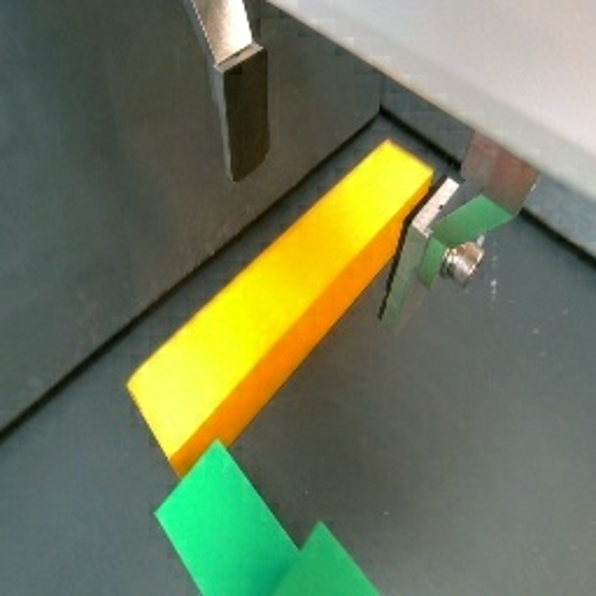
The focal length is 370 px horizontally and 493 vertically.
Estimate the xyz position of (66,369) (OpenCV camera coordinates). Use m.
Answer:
(-0.122, 0.028, 0.197)

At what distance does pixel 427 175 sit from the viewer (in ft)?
0.76

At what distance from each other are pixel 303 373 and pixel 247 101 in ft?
0.37

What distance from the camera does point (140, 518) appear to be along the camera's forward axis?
0.569 ft

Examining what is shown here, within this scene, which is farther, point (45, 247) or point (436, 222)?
point (45, 247)

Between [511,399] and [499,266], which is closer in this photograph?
[511,399]

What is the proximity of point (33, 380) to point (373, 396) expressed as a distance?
0.18m

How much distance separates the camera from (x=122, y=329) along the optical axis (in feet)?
0.72

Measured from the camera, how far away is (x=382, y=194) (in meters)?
0.22

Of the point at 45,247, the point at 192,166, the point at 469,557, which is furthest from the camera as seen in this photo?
the point at 192,166

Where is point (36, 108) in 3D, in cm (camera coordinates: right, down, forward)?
(-12.9, -7.3, 18.2)

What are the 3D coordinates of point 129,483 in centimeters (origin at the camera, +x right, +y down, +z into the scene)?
(-8.1, 6.8, 18.1)

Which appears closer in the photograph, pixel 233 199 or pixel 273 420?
pixel 273 420

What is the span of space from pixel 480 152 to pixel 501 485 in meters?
0.14

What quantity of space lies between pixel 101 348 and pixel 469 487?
0.21 m

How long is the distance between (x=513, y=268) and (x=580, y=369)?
0.06 metres

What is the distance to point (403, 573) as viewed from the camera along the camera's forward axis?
0.16 meters

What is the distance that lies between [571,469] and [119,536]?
8.89 inches

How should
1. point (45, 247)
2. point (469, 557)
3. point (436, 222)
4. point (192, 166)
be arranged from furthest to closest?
point (192, 166), point (45, 247), point (469, 557), point (436, 222)

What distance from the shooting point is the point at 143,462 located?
7.29 inches

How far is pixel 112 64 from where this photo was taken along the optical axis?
0.20 meters

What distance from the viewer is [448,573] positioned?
6.45 inches

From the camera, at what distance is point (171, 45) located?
215 millimetres
